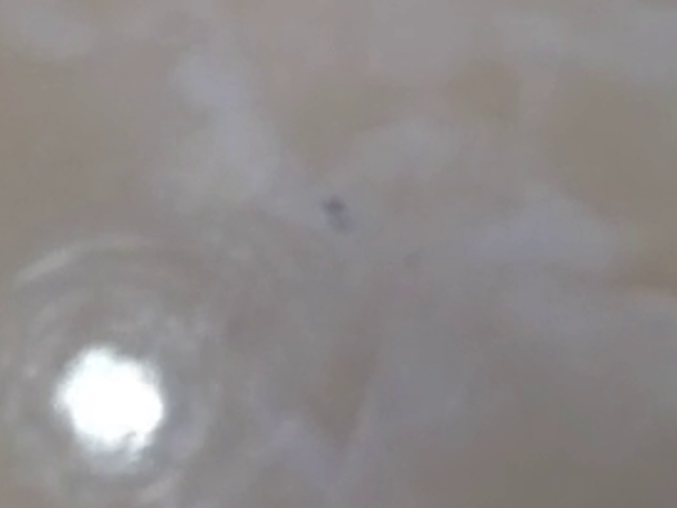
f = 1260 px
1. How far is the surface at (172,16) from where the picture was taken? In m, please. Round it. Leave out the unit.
0.12
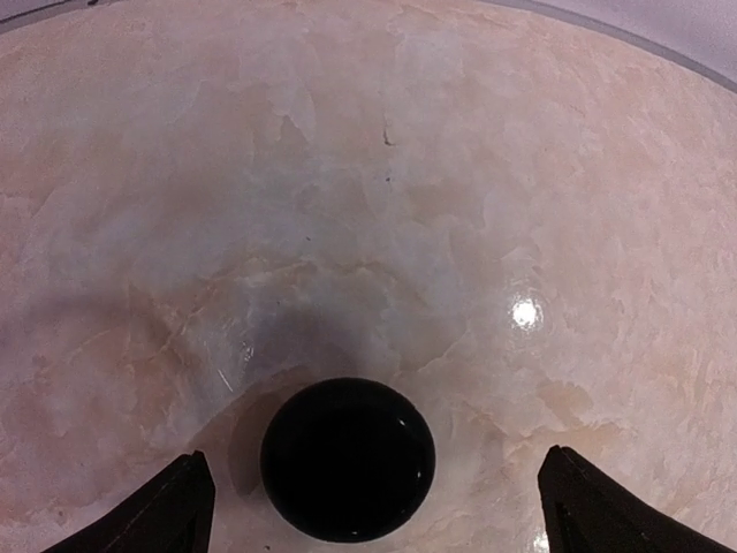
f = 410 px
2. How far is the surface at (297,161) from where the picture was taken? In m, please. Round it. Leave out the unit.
0.14
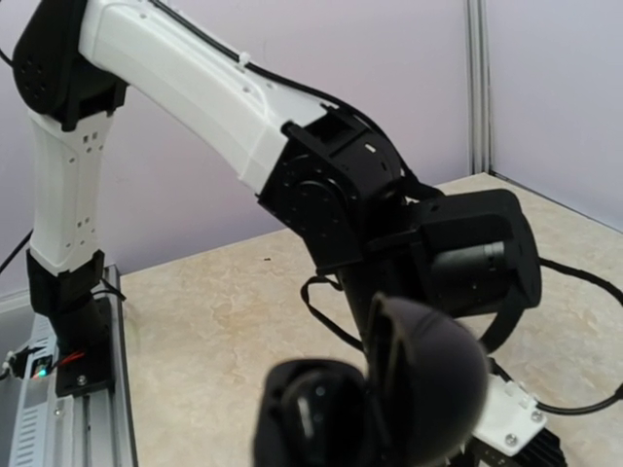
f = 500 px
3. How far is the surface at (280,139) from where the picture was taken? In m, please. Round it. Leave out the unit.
0.28
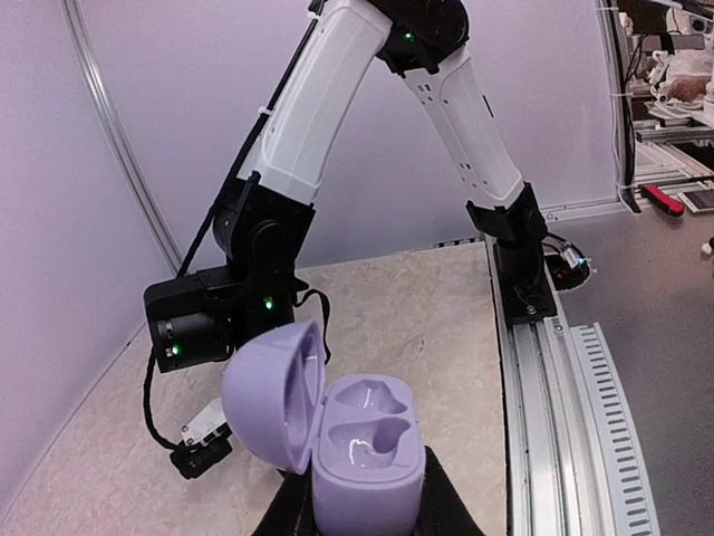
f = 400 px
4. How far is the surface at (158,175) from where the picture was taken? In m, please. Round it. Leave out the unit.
0.82
